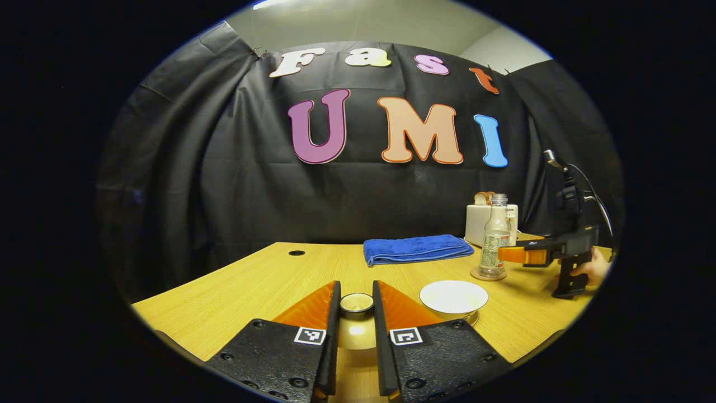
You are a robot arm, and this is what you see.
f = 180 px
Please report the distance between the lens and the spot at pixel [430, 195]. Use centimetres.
about 66.2 centimetres
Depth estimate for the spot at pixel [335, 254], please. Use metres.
about 0.556 metres
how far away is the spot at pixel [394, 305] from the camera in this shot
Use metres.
about 0.105 metres
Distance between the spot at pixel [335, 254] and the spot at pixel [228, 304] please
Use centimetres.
about 39.2 centimetres
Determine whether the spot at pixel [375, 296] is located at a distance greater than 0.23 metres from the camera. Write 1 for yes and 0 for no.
0
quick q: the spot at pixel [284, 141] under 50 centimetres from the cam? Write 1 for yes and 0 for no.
0
